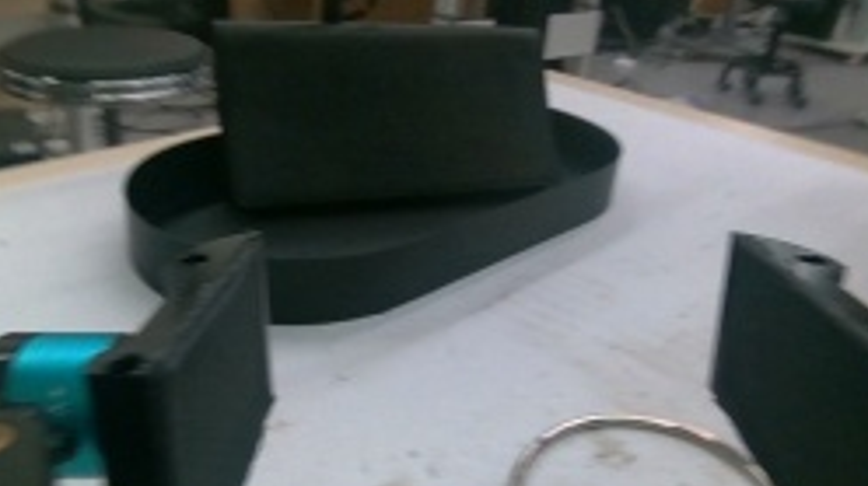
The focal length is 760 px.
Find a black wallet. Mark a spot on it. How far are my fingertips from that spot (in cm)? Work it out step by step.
Where the fingertips would meet: at (492, 329), depth ≈ 11.4 cm
Black wallet: at (379, 113), depth ≈ 40.4 cm
Forward = object depth - fingertip depth = 40.4 - 11.4 = 29.0 cm
Right of the fingertips ≈ -3.5 cm
Down from the fingertips ≈ -9.5 cm
Straight-line distance = √(forward² + right² + down²) = √(29.0² + (-3.5)² + (-9.5)²) = 30.7 cm
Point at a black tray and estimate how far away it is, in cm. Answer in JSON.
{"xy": [358, 256], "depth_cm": 29.8}
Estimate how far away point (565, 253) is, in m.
0.382
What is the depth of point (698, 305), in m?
0.345
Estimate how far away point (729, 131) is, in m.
0.638
